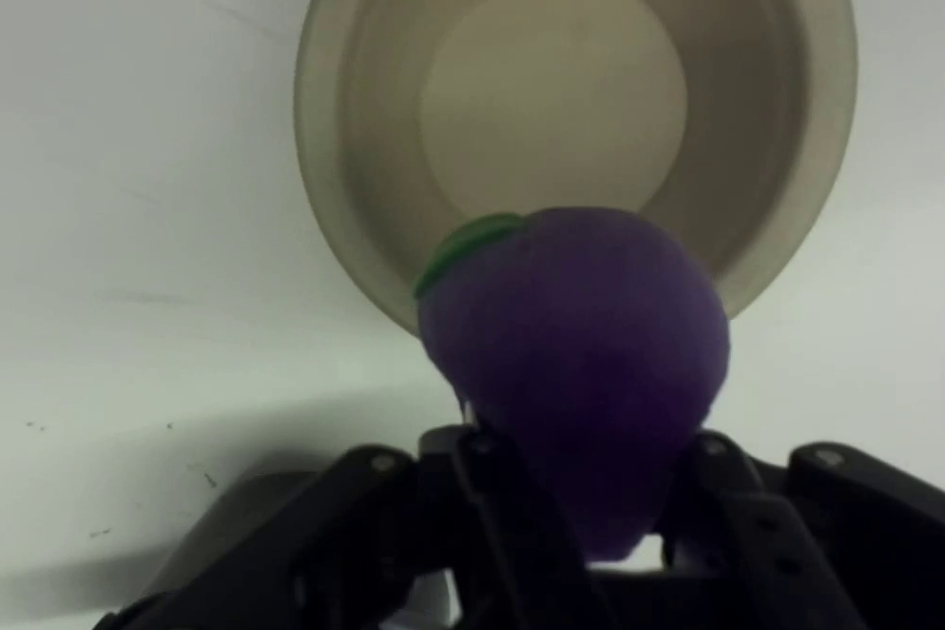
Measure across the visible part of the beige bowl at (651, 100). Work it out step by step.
Physical size ≈ 15.4 cm
Edges: (299, 157), (841, 157)
Size in pixels = 841 - 299 = 542 px
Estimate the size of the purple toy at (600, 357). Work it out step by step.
Physical size ≈ 6.2 cm
Edges: (489, 216), (677, 455)
Size in pixels = sqrt((677 - 489)^2 + (455 - 216)^2) = 304 px
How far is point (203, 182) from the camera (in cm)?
25.0
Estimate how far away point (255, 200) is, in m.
0.25
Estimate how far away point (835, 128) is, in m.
0.19
